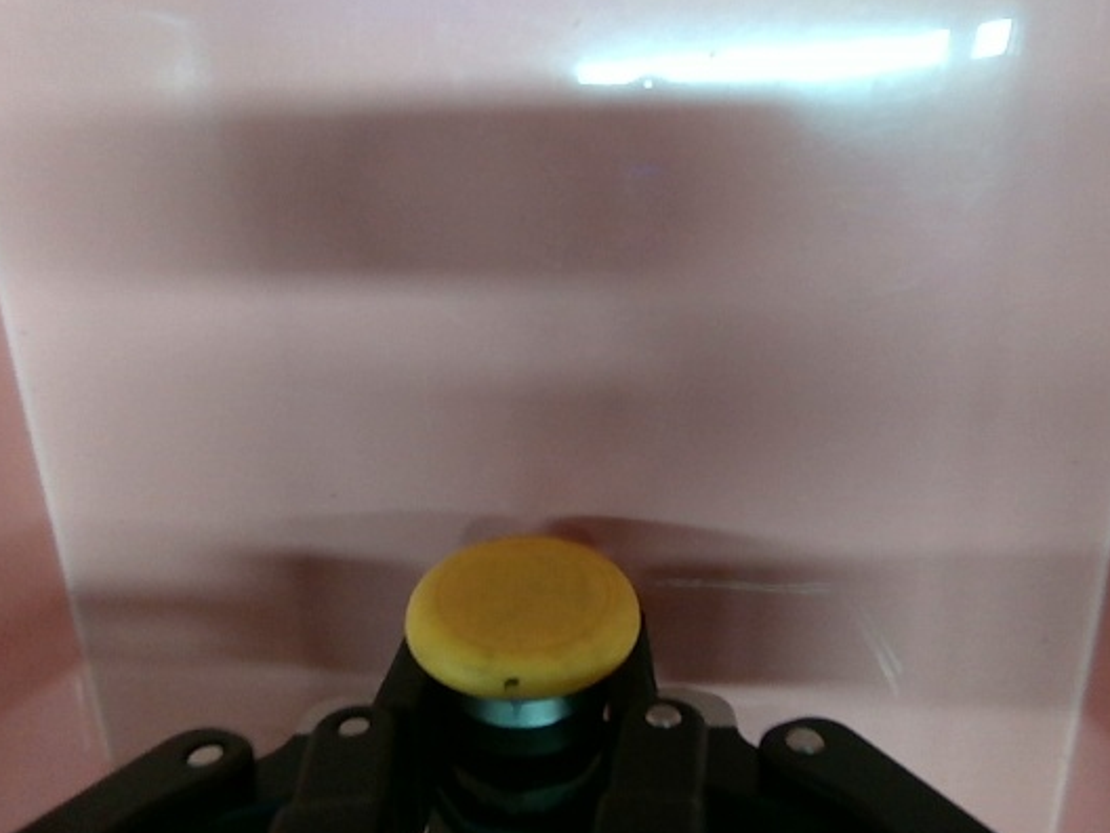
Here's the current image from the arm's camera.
Does the width of the button exceed 9 centimeters? -> nope
How far into the scene is the glossy pink plastic bin, counting from the camera? -> 14.6 centimeters
